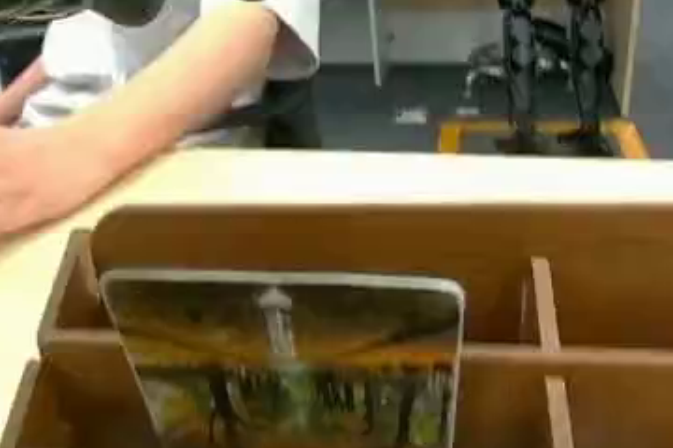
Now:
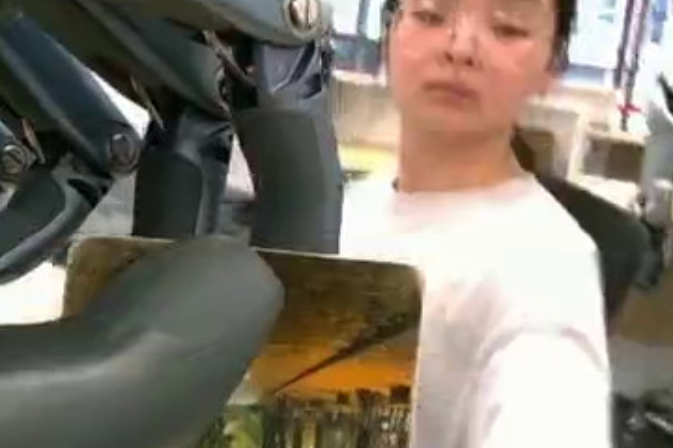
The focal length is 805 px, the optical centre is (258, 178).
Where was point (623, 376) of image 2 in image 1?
[457, 42]
